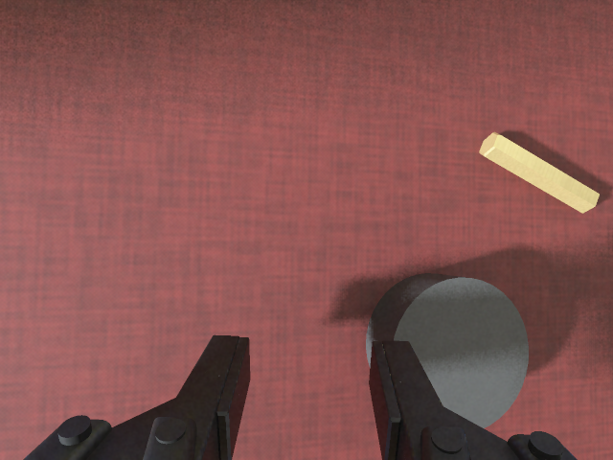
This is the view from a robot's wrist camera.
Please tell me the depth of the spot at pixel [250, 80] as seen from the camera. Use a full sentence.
From where the picture was taken, the spot at pixel [250, 80] is about 12 cm away.
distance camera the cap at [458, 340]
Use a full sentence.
Measured from the camera, the cap at [458, 340] is 11 cm away.
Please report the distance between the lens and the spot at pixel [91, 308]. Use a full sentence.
The spot at pixel [91, 308] sits 11 cm from the camera.
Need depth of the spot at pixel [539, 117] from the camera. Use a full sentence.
As far as I can tell, the spot at pixel [539, 117] is 14 cm from the camera.
